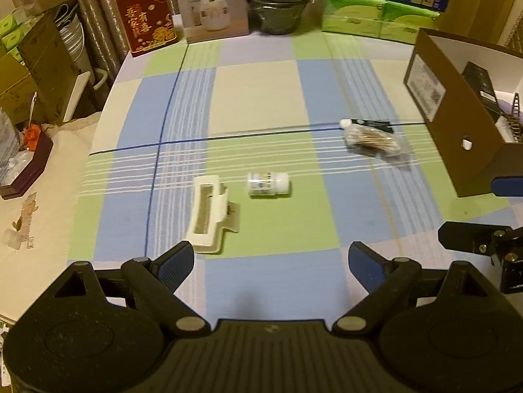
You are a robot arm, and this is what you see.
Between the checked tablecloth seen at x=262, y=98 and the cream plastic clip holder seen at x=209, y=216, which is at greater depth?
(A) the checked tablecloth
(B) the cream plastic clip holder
(A)
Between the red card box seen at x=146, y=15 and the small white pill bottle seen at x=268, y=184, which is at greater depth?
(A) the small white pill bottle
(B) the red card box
(B)
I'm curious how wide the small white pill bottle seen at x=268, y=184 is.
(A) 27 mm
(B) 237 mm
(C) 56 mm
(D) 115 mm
(A)
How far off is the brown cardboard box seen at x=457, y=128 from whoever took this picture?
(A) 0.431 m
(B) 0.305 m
(B)
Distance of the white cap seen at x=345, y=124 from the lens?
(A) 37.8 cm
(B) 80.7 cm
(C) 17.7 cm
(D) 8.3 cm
(A)
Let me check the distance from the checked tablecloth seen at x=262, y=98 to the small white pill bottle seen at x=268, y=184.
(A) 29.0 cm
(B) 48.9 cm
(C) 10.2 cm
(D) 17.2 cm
(D)
